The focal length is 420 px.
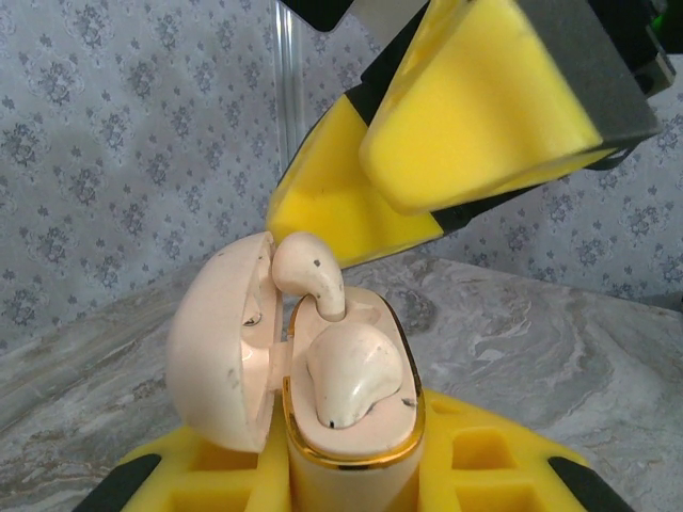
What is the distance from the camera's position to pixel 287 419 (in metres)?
0.068

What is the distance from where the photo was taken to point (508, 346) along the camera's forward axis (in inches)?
20.01

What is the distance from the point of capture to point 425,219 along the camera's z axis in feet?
0.461

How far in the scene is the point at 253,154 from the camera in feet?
2.721

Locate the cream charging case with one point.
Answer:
[352,469]

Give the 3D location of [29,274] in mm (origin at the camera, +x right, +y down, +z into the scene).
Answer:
(-404, 23, 527)

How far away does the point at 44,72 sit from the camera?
0.500 meters

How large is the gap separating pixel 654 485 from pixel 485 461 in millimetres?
376

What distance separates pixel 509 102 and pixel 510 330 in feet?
1.697

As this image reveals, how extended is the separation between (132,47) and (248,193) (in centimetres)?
32.3

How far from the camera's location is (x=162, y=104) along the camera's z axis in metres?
0.640

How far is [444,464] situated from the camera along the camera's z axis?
6.7 centimetres

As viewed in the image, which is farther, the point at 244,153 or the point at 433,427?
the point at 244,153

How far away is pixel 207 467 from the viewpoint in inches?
2.82

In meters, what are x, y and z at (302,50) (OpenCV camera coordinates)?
(-0.087, -0.404, 0.817)

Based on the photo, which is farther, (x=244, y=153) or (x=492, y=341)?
(x=244, y=153)

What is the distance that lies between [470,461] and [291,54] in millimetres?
865

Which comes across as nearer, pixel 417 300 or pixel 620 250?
pixel 417 300
